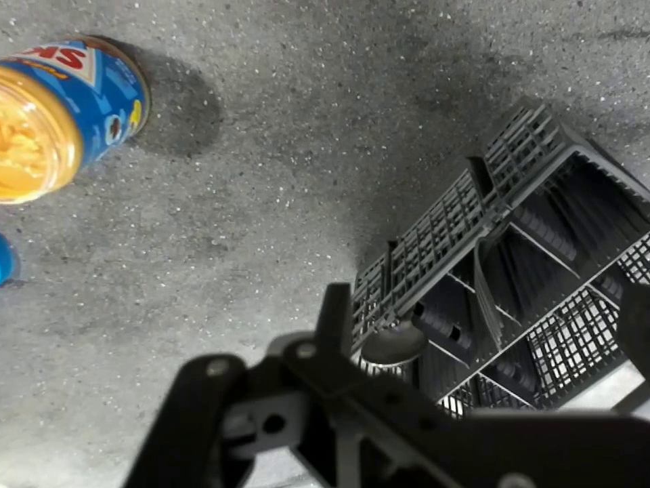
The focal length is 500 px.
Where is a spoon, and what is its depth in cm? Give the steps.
Pixel: (395, 345)
Opposite edges: (360, 356), (425, 336)
Span in the image = sqrt((425 - 360)**2 + (356 - 336)**2) = 68 px
Real span ~ 4.2 cm
Depth = focal length * real span / span in the image = 500 * 4.2 / 68 = 30.9 cm
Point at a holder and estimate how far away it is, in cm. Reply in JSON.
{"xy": [440, 231], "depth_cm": 34.4}
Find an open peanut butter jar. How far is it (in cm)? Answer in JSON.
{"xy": [7, 136], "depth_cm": 26.3}
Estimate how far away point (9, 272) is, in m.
0.44
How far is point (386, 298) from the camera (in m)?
0.35
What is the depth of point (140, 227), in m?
0.42
